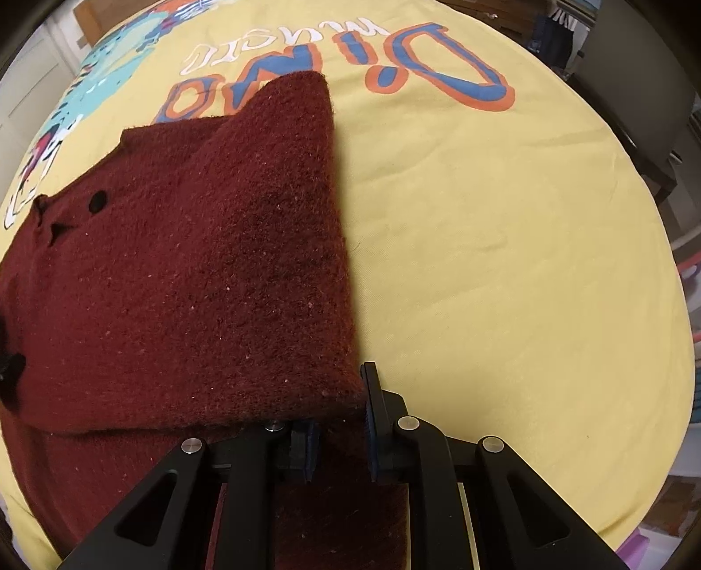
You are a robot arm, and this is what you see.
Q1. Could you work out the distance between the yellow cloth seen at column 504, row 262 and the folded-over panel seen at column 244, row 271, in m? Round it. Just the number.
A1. 0.13

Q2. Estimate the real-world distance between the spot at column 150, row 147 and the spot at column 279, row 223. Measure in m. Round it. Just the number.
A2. 0.15

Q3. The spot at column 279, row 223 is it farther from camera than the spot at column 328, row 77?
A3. nope

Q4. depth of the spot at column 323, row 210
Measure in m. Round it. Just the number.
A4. 0.12

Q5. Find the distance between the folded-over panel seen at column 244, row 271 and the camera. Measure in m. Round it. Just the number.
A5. 0.11

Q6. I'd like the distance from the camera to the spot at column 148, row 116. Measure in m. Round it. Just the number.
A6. 0.18

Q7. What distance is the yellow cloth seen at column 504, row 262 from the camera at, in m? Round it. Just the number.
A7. 0.13

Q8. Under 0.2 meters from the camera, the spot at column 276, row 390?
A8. yep

